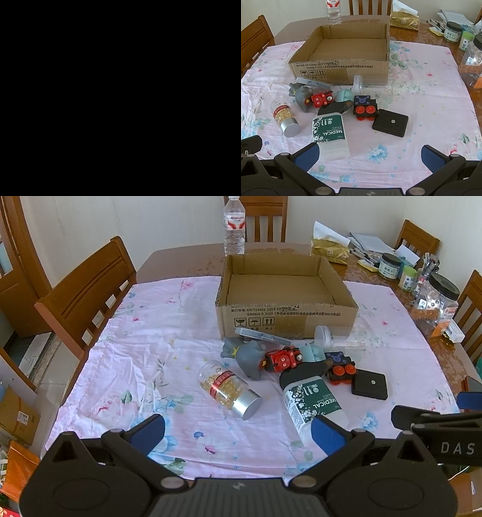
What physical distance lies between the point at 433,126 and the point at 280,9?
5.739ft

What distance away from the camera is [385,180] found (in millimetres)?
252

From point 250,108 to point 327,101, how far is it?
10.08 inches

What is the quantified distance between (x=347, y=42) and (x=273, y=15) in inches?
56.41

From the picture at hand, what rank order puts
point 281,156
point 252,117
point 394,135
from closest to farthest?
point 281,156, point 394,135, point 252,117

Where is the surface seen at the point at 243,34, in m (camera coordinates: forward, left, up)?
(0.555, 0.565, 0.310)

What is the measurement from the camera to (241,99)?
0.41m

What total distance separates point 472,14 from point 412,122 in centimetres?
160.2

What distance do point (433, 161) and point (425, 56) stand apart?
460mm

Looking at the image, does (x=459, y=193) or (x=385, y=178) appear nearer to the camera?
(x=459, y=193)

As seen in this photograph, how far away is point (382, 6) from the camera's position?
4.058 feet

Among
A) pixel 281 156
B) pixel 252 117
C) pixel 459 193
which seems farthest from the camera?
pixel 252 117

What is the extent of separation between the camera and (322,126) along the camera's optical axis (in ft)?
0.94

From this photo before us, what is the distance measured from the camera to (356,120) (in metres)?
0.34

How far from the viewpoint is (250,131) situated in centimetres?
32.9

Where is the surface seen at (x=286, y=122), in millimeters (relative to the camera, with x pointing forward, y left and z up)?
(297, 155, -48)

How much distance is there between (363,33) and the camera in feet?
1.79

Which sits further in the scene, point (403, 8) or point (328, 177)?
point (403, 8)

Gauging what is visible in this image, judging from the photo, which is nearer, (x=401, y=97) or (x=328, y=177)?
(x=328, y=177)

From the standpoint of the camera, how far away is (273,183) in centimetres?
5.3

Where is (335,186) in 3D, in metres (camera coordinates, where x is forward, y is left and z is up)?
(0.249, 0.048, -0.156)

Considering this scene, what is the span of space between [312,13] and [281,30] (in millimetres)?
794

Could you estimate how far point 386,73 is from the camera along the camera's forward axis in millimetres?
371
